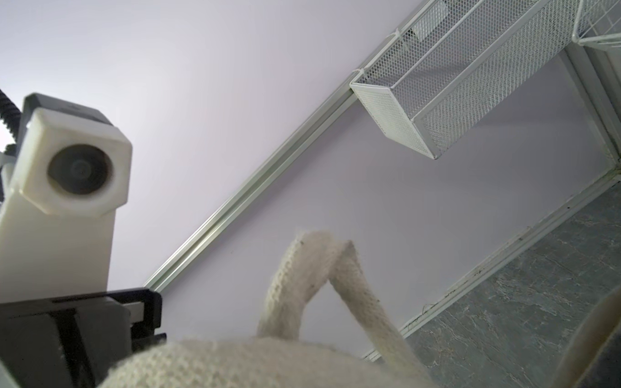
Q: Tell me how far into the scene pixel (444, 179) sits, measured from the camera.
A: About 58.9 cm from the camera.
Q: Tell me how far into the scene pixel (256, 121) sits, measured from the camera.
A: About 50.2 cm from the camera.
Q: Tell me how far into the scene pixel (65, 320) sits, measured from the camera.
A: About 10.7 cm from the camera.
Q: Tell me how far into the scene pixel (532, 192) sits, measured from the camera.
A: About 61.7 cm from the camera.
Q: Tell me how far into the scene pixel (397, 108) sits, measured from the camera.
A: About 38.0 cm from the camera.
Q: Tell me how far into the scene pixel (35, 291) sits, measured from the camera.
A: About 11.0 cm from the camera.
